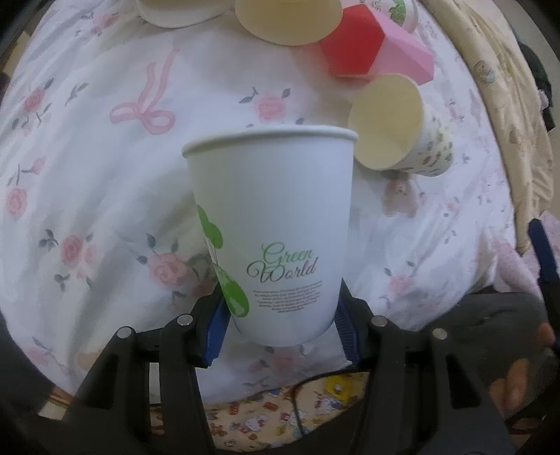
The cartoon-print cup seen at (273, 190) lies at roughly 0.059 m from the camera.
The cartoon-print cup seen at (273, 190) has a width of 0.053 m.
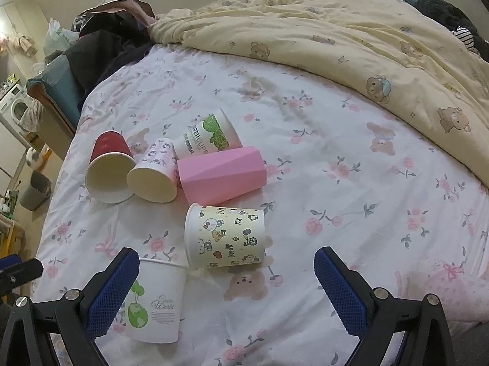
The floral sheet seen at (357, 184) lies at roughly 0.237 m from the camera.
The cartoon cup seen at (220, 235) has a width of 0.071 m.
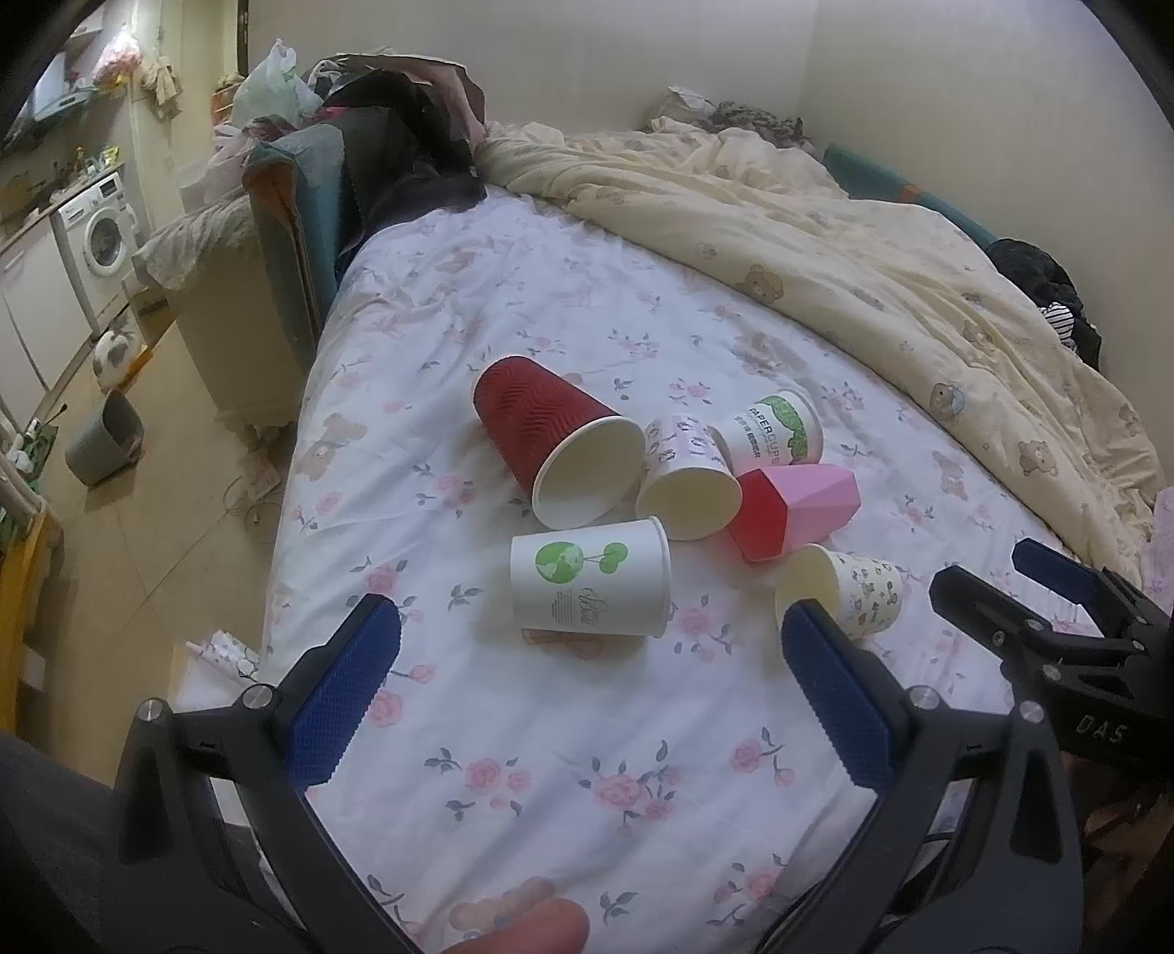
The cartoon-print cup seen at (593, 577) lies at roughly 0.224 m from the camera.
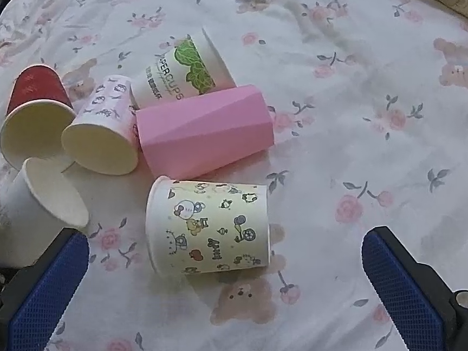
The floral sheet seen at (411, 121) lies at roughly 0.250 m from the camera.
